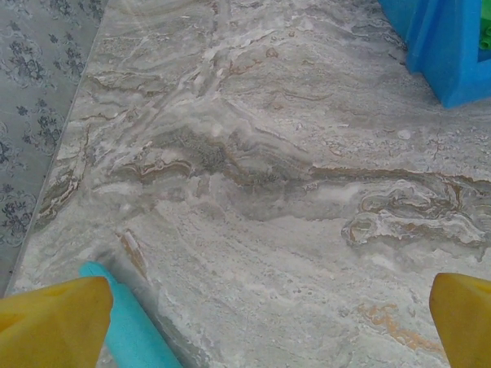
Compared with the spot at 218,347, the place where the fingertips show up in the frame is higher.
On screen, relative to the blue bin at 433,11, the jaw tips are lower.
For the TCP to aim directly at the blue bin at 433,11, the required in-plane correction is 12.4 cm right and 7.9 cm up.
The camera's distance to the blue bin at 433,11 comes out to 23.9 cm.
